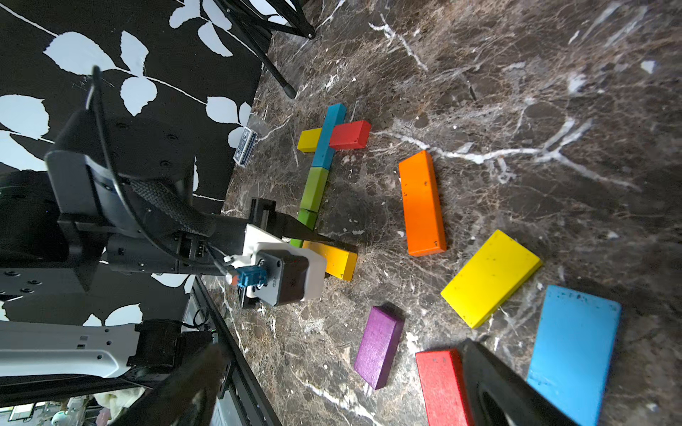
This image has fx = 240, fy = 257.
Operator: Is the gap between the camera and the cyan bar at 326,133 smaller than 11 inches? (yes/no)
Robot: no
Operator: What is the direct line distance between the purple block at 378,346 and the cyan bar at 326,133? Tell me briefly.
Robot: Around 10.6 inches, point to point.
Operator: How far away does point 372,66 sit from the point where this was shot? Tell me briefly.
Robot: 13.0 inches, roughly.
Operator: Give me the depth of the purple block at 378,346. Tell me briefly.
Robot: Its depth is about 8.3 inches.
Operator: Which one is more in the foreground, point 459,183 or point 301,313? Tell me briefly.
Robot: It's point 459,183.
